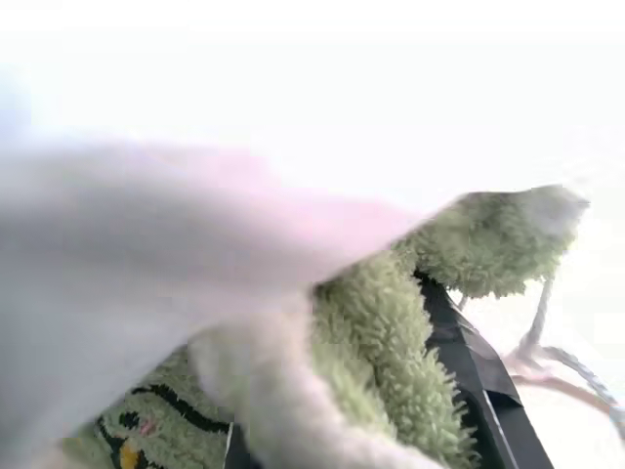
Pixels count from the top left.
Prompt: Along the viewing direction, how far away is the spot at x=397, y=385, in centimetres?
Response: About 5.5 centimetres

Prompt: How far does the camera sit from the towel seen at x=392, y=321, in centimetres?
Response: About 5.9 centimetres

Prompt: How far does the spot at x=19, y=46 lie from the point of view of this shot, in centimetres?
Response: About 4.7 centimetres

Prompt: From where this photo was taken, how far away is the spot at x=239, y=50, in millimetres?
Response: About 64 millimetres

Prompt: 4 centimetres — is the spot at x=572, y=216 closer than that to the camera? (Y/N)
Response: N

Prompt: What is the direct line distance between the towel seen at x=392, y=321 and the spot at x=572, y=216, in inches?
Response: About 1.7 inches

